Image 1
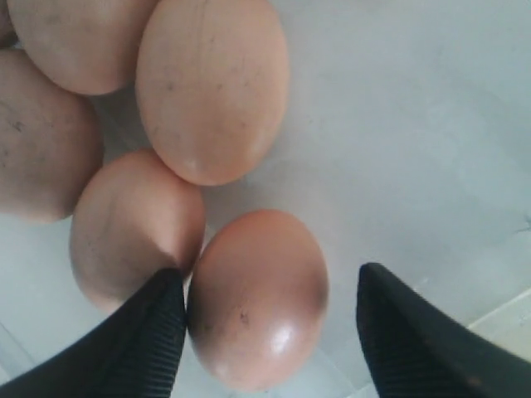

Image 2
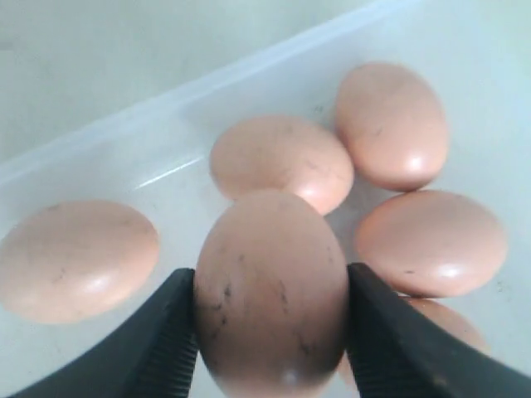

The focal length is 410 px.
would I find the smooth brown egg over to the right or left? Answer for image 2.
right

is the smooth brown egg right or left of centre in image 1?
left

